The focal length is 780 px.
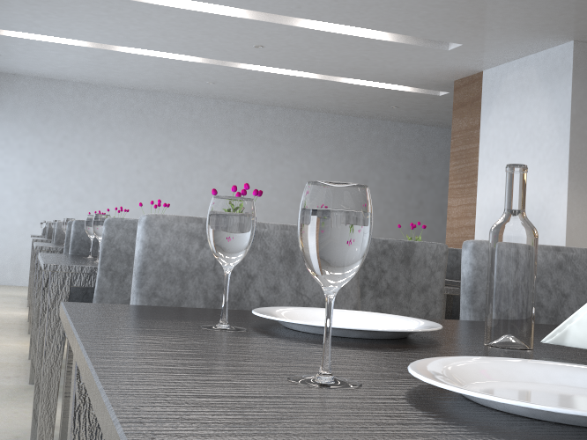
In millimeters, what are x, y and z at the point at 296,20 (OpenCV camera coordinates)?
(26, -1634, 6300)

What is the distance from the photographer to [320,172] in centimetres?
1036

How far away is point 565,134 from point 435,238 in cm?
477

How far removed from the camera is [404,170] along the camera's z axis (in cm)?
1076

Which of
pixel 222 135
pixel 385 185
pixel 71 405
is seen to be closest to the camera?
pixel 71 405

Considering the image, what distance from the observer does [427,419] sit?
46 cm

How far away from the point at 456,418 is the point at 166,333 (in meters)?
0.35

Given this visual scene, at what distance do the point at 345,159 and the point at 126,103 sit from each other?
9.81ft

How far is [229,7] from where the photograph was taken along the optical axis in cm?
612

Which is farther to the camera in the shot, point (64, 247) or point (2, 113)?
point (2, 113)

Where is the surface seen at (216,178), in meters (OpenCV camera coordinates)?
(-0.98, -0.54, 9.90)

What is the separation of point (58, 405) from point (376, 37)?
4.37 m

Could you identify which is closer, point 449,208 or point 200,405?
point 200,405

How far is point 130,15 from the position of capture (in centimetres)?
628

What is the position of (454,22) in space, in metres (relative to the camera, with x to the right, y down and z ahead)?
(1.23, -1.51, 5.92)

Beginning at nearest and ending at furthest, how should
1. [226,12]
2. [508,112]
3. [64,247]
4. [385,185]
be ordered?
[64,247], [226,12], [508,112], [385,185]

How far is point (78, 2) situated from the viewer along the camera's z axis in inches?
236

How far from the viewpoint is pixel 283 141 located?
10196mm

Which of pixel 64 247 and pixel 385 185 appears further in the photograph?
pixel 385 185

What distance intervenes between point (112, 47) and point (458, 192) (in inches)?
146

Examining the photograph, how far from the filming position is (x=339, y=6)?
18.7 feet

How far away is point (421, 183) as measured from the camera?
10.9 meters

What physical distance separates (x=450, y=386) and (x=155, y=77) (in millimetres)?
8579
